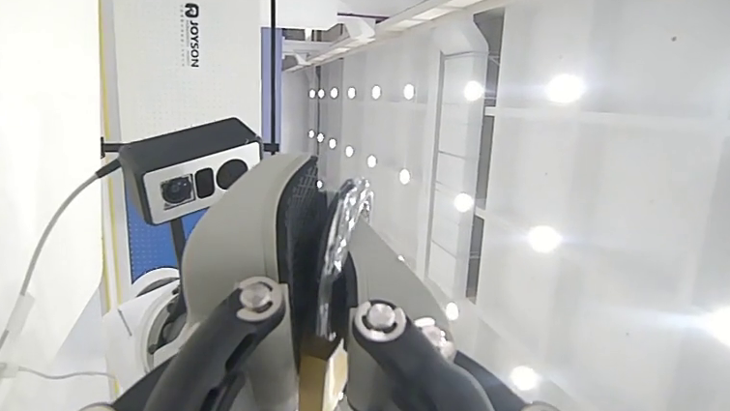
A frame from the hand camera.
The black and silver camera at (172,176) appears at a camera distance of 221 mm.
